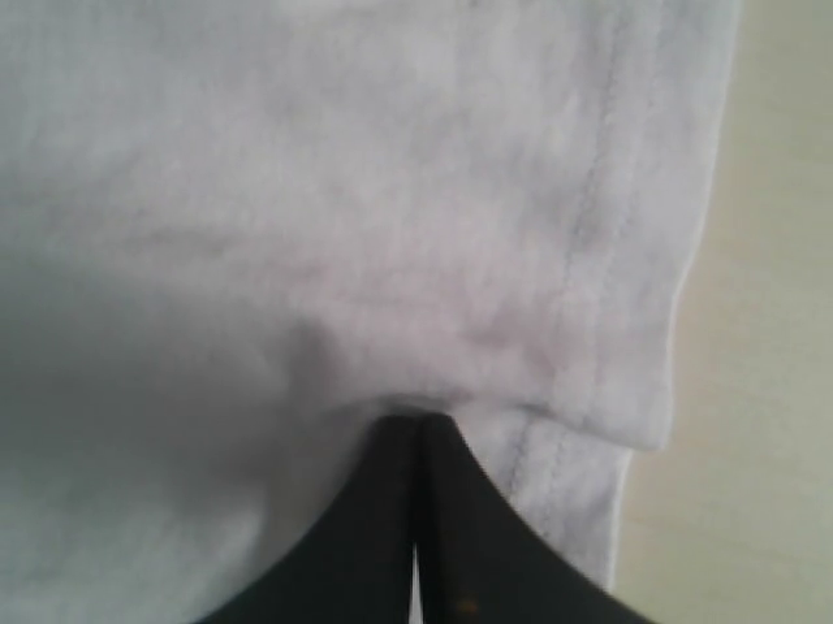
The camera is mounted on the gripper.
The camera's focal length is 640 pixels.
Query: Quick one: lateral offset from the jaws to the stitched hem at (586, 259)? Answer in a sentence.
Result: The sideways correction needed to align the end effector with the stitched hem at (586, 259) is 3 centimeters right.
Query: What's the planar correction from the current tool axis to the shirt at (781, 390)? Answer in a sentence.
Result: In the wrist camera view, aligning the jaws with the shirt at (781, 390) takes a move of 7 centimeters right and 1 centimeter up.
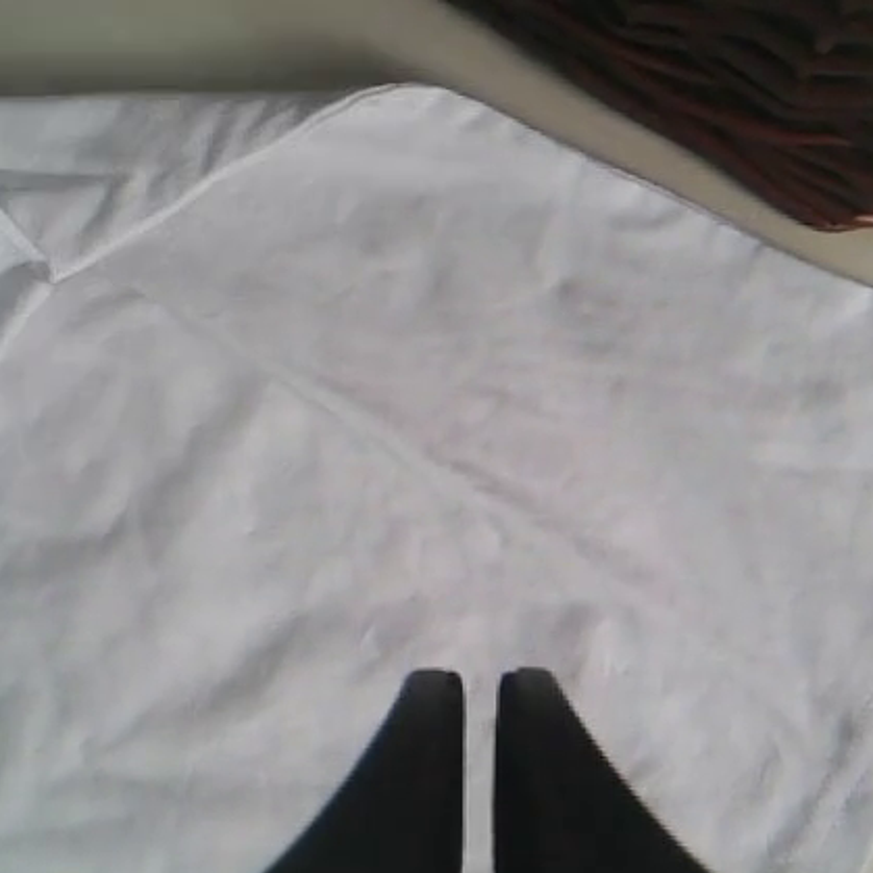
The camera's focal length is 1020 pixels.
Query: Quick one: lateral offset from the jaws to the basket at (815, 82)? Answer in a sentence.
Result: The sideways correction needed to align the end effector with the basket at (815, 82) is 8 centimeters right.
